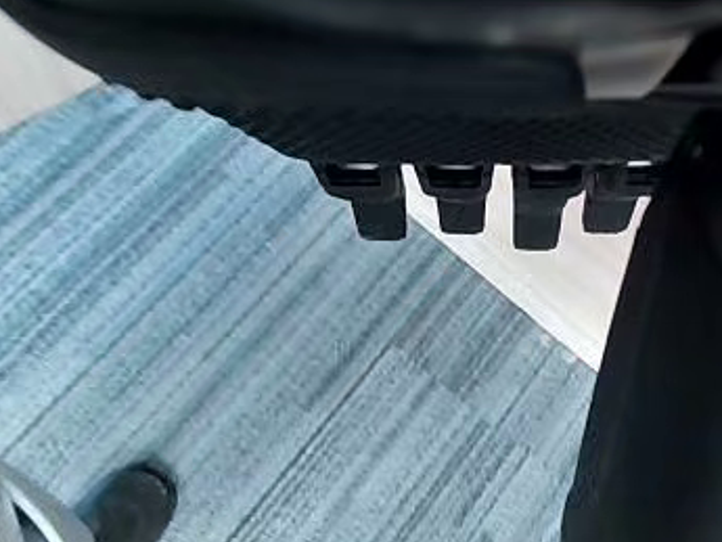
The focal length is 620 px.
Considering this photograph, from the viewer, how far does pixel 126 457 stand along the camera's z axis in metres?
0.560

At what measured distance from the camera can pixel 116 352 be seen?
582 millimetres

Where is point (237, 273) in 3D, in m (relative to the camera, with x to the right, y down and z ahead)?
(-0.109, 0.003, 0.611)

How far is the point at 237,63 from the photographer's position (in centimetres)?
6.1

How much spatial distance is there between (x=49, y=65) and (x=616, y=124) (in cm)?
55.7

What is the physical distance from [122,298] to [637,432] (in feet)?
1.927

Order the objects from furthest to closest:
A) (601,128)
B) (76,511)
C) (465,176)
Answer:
(76,511), (465,176), (601,128)

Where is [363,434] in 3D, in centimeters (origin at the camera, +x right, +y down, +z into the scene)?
(0.2, 15.3, 58.4)

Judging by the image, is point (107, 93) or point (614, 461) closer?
point (614, 461)

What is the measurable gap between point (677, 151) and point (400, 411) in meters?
0.559

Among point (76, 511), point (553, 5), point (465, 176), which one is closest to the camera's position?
point (553, 5)

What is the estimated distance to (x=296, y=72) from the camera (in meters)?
0.060

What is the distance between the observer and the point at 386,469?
22.74 inches

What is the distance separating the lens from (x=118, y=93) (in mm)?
642

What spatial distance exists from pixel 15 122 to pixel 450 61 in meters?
0.595

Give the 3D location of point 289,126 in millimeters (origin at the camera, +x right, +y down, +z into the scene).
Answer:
(-8, -17, 80)

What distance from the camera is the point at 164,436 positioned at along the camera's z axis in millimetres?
568

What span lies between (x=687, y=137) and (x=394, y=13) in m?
0.027

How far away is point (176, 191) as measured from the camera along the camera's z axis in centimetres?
62.5

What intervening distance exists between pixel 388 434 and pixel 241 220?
0.242m

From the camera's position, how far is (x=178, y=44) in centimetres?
6.0

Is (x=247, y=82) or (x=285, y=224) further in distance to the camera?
(x=285, y=224)
